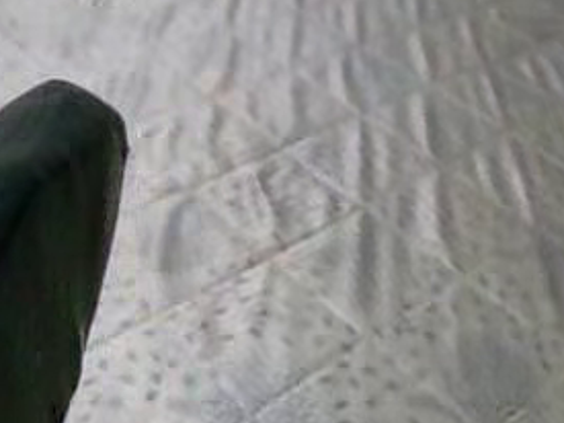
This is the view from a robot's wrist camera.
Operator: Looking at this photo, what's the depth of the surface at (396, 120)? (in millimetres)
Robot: Approx. 778 millimetres
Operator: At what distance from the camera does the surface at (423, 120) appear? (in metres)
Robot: Approx. 0.782 metres
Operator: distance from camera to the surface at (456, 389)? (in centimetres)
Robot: Approx. 55.2 centimetres
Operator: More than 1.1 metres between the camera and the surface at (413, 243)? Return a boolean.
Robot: False
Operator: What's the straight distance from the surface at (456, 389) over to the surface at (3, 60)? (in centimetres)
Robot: Approx. 52.4 centimetres
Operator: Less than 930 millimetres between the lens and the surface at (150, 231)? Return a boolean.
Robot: True
